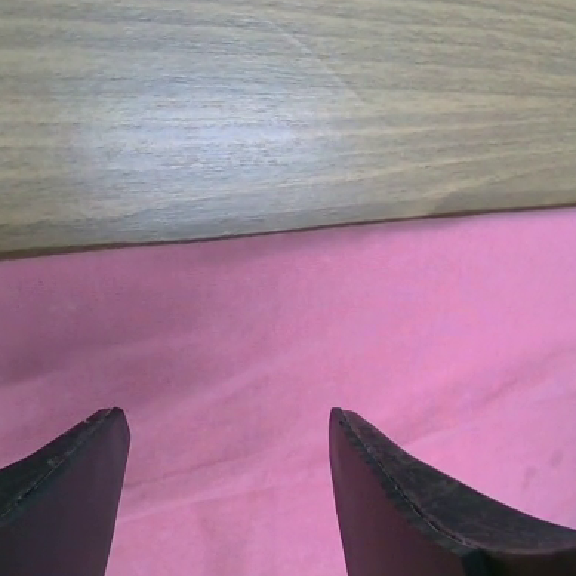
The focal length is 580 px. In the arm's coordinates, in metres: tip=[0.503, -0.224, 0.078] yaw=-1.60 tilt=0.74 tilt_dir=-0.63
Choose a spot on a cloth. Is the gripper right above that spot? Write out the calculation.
Cloth: at (514, 344)
Spot straight below the gripper: (158, 362)
Offset right in the picture ≈ 0.167 m
Offset up in the picture ≈ -0.015 m (measured parallel to the ground, though from here the point appears above the landing spot)
Picture right, in the arm's axes = (cos(yaw), sin(yaw)) = (cos(-1.60), sin(-1.60)) = (-0.029, -1.000)
Picture up, in the arm's axes = (-sin(yaw), cos(yaw)) = (1.000, -0.029)
Move = offset right × picture right + offset up × picture up = 0.167 × (-0.029, -1.000) + (-0.015) × (1.000, -0.029) = (-0.020, -0.167) m
New position = tip + move = (0.503, -0.224) + (-0.020, -0.167) = (0.483, -0.391) m
Distance to move = √((-0.020)² + (-0.167)²) = 0.168 m
Lined up (within 0.02 m)? 0.168 ≥ 0.02, so no
